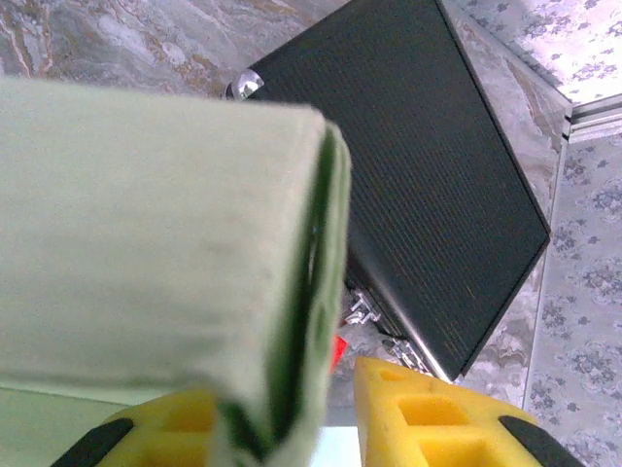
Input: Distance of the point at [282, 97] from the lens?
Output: 23.8 centimetres.
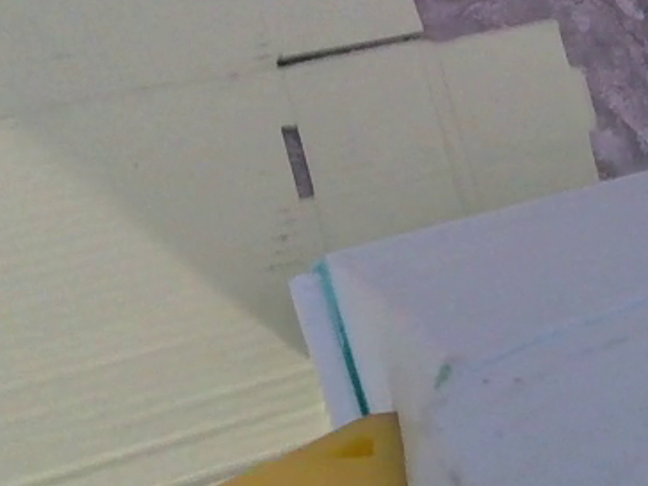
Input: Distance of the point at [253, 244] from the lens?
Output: 18.9 centimetres.
